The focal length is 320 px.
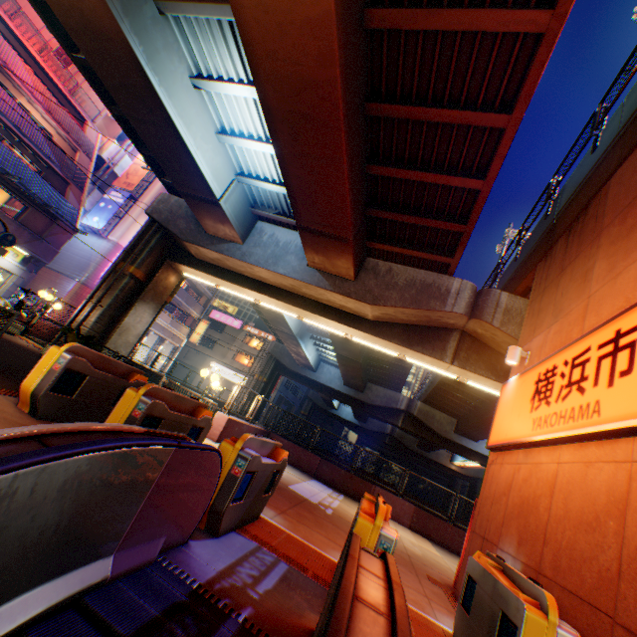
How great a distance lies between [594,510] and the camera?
369 centimetres

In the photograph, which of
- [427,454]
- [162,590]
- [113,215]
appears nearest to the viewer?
[162,590]

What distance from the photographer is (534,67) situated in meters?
5.93

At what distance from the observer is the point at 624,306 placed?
15.0ft

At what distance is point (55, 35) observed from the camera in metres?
10.4

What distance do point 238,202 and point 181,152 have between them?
118 inches

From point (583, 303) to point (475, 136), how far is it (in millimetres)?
4749

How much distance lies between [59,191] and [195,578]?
2907 centimetres

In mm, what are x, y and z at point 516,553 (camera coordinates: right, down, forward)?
(3080, 3669, 4965)

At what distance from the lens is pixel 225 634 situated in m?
2.42

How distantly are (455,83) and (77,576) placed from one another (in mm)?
9567

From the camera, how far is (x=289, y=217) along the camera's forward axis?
44.6 ft

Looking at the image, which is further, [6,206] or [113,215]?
[113,215]

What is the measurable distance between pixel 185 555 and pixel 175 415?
2439mm

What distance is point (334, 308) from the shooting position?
14008 mm

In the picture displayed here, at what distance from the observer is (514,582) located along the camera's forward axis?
385cm

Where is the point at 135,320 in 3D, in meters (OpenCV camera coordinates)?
(-9.13, 0.12, 15.93)

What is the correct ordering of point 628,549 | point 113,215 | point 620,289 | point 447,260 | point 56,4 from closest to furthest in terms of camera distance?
1. point 628,549
2. point 620,289
3. point 56,4
4. point 447,260
5. point 113,215

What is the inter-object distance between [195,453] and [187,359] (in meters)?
52.0

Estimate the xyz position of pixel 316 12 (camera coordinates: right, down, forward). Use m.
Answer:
(-0.04, -5.17, 5.38)

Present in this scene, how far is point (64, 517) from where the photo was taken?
6.10 ft

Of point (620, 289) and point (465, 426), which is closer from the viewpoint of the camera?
point (620, 289)

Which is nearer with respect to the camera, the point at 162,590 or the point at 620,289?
the point at 162,590
